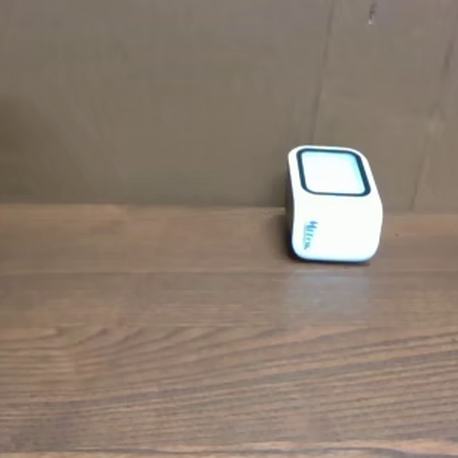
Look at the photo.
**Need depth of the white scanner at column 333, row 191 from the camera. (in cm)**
Depth: 50.0cm.

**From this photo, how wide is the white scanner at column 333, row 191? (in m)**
Close to 0.094m.

